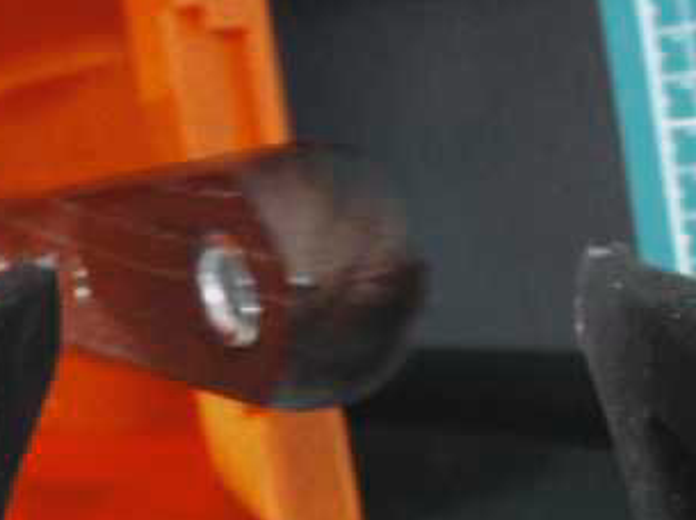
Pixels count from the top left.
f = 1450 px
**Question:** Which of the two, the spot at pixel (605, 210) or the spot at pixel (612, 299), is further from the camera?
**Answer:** the spot at pixel (605, 210)

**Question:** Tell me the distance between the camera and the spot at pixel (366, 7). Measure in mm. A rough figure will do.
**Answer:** 356 mm

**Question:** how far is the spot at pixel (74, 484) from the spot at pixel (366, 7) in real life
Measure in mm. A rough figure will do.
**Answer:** 173 mm

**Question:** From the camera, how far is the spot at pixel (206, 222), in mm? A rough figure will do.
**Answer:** 143 mm

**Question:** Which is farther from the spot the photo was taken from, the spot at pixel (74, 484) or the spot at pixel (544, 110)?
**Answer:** the spot at pixel (544, 110)

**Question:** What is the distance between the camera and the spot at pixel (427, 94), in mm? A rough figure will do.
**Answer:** 347 mm

